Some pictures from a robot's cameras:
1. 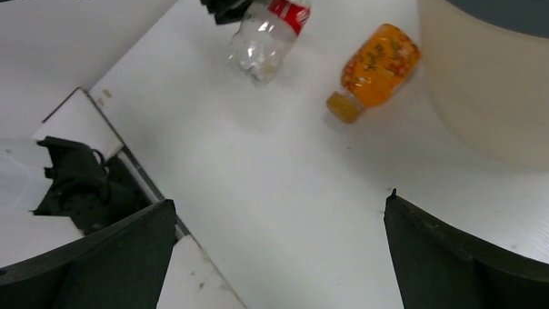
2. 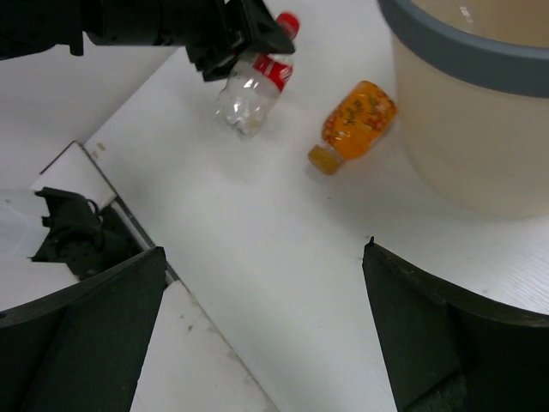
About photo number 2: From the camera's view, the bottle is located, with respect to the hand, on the right.
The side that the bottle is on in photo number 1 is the right.
